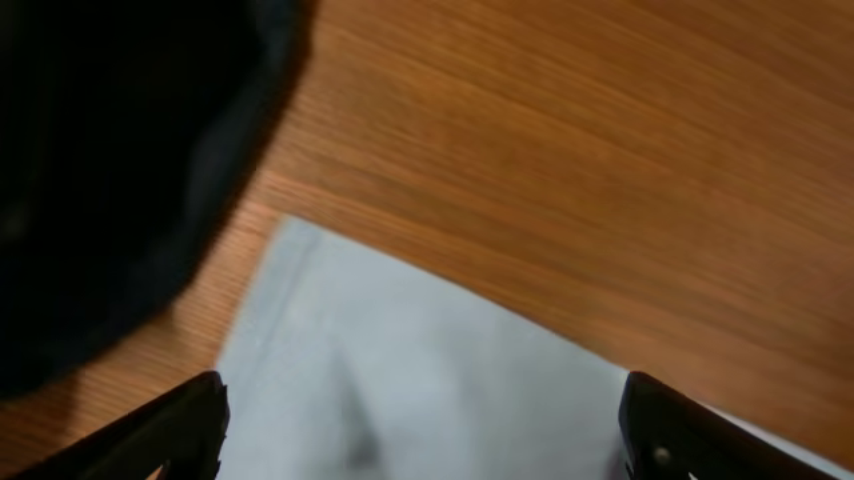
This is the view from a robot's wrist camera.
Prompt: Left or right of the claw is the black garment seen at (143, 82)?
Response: left

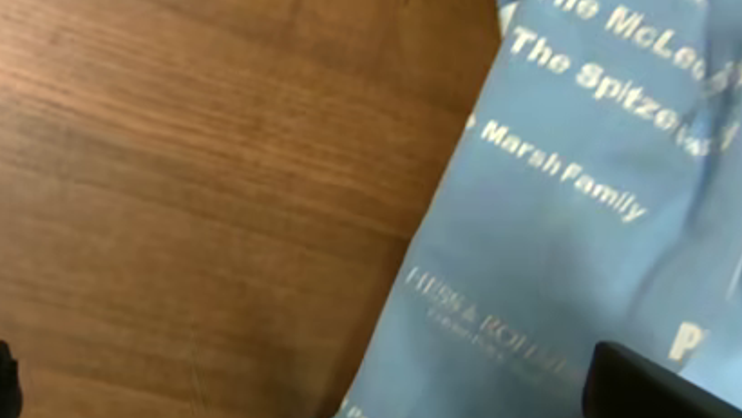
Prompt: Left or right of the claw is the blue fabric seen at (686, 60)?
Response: right

